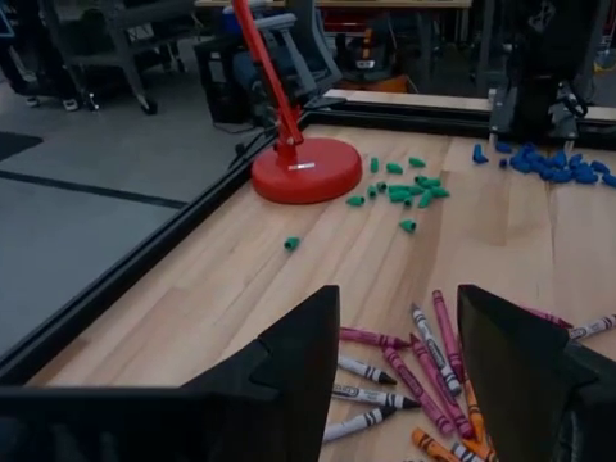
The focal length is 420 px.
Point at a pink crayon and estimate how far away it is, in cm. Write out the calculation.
Pixel: (433, 411)
Edges: (384, 347), (450, 433)
Size in pixels = √((450 − 384)² + (433 − 347)²) = 108 px
Actual size ≈ 7.9 cm
Distance = focal length × actual size / size in pixels = 420 × 7.9 / 108 = 30.7 cm
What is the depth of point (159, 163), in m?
2.516
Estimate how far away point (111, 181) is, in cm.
235.2
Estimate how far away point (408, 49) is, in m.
2.939
